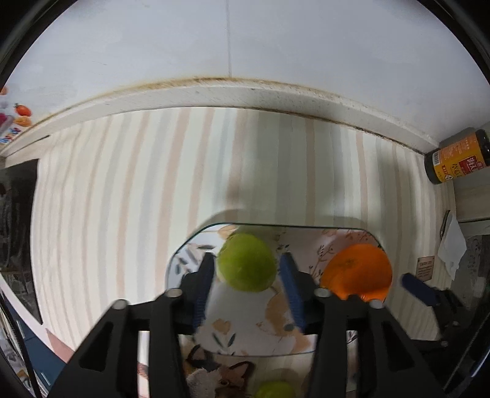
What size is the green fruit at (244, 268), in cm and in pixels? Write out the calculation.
Actual size ≈ 5.1 cm
Edge pixels: (232, 288), (263, 240)
Apparent size = √((263 - 232)² + (288 - 240)²) = 57 px
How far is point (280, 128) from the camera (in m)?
0.231
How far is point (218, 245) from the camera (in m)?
0.198
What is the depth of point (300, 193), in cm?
22.2
